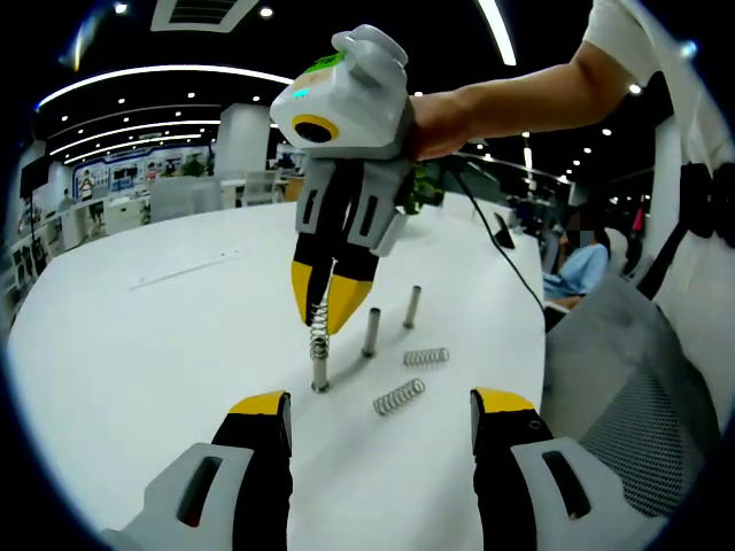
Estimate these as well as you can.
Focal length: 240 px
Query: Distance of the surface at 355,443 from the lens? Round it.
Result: It's roughly 16 cm from the lens.
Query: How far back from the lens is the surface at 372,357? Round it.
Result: Estimated at 26 cm.
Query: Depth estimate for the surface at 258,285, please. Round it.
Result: 37 cm.
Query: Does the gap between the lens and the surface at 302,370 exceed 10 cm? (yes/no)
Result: Yes.
